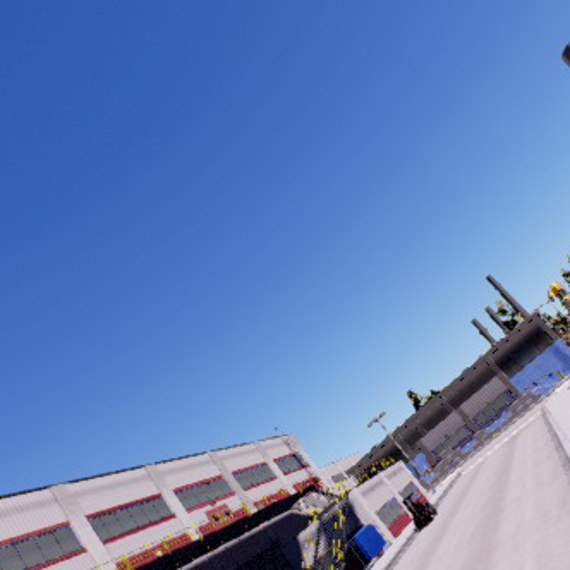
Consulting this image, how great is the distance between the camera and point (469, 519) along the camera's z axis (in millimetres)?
22339

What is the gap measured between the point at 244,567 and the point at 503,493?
2074 centimetres

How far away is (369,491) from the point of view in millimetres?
42695

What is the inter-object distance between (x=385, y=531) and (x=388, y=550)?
450 centimetres

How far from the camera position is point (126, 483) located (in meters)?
35.9

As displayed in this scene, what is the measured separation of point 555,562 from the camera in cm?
947

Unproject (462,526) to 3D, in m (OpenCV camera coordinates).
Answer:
(7.83, 10.64, 22.02)

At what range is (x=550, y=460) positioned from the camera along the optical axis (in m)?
20.5

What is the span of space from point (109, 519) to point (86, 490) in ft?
7.25

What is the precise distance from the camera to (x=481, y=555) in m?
14.5

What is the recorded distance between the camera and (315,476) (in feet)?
187

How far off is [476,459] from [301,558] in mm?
27516

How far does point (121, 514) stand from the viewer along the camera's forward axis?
33605 millimetres

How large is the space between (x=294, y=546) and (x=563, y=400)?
23856 millimetres

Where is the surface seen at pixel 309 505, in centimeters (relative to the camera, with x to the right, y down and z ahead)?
(255, 2180, 5112)

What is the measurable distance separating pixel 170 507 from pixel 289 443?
73.4ft

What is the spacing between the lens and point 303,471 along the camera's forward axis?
183ft

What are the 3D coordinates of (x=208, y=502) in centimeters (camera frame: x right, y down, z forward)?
(-562, 1662, 4041)
